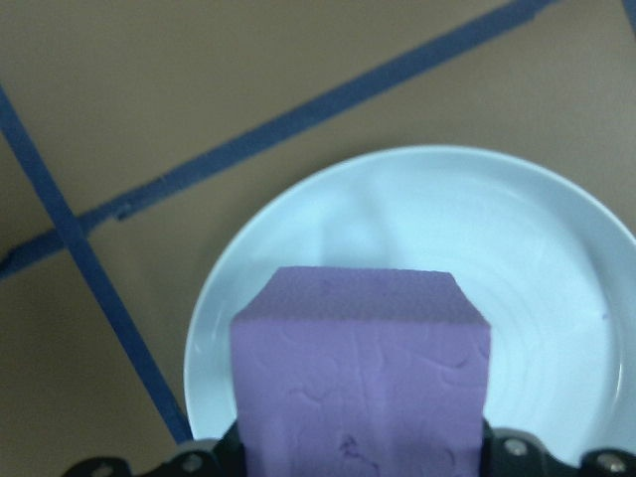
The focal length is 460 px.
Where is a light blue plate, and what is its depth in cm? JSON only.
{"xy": [556, 299], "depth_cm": 18.9}
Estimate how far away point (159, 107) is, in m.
0.18
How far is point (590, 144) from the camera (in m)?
0.18
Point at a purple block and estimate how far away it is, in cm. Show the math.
Pixel: (363, 369)
Edges: (233, 372), (488, 372)
Apparent size = 488 - 233 = 255 px
Physical size ~ 6.2 cm
Depth = focal length * physical size / apparent size = 460 * 6.2 / 255 = 11.2 cm
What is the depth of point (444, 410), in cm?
11.3
